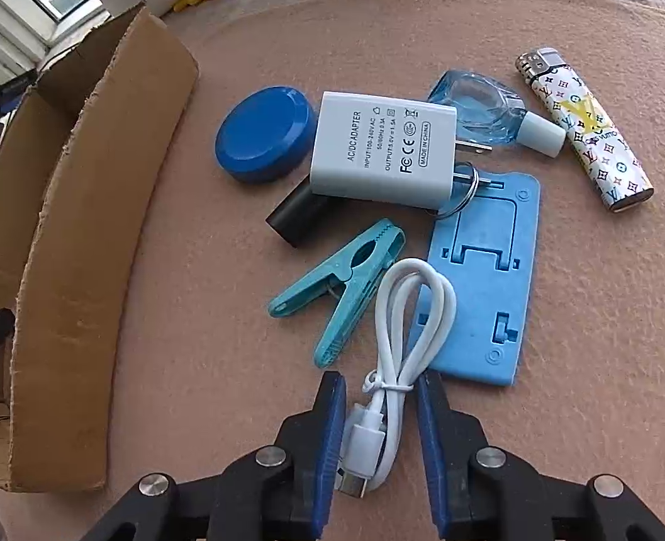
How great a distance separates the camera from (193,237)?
17.9cm

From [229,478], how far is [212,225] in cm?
13.0

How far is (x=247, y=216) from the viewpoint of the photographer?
0.560 ft

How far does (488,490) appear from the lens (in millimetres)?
64

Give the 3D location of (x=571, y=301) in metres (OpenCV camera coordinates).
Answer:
(0.081, 0.010, 0.114)

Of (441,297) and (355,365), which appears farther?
(355,365)

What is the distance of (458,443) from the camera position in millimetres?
77

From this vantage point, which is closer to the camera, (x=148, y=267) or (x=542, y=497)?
(x=542, y=497)

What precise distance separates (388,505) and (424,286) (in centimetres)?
7.7

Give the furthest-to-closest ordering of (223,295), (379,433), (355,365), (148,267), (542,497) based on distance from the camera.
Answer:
(148,267)
(223,295)
(355,365)
(379,433)
(542,497)

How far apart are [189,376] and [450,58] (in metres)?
0.189

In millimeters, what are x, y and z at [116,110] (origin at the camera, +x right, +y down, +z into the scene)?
(-108, -78, 158)

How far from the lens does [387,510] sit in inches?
4.53

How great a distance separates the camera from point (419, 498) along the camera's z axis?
113 millimetres

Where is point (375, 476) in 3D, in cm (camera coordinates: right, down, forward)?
(1.2, 6.4, 10.8)

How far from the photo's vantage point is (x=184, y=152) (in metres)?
0.201

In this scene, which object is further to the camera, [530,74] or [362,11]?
[362,11]

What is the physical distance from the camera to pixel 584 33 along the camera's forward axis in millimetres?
141

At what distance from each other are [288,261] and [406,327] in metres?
0.055

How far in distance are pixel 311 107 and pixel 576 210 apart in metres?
0.123

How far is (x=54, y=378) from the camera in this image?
13.2cm

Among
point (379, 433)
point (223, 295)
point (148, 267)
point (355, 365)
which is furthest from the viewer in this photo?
point (148, 267)

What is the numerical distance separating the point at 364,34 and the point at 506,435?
20.2cm
